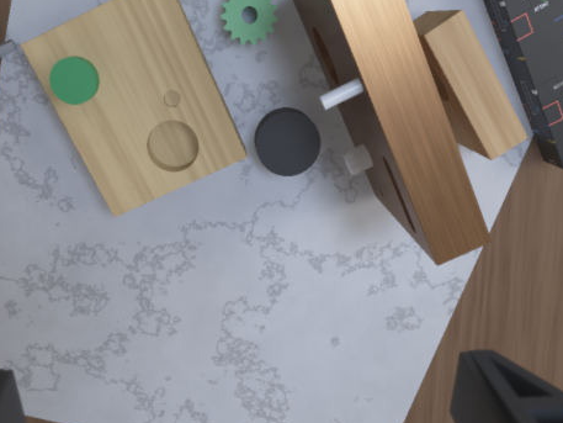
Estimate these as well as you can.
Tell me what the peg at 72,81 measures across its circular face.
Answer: 3cm
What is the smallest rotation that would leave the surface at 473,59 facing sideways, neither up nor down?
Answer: 90 deg
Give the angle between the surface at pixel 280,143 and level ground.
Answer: 0 deg
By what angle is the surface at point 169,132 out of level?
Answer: 0 deg
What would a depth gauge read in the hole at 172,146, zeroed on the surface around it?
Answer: 2cm
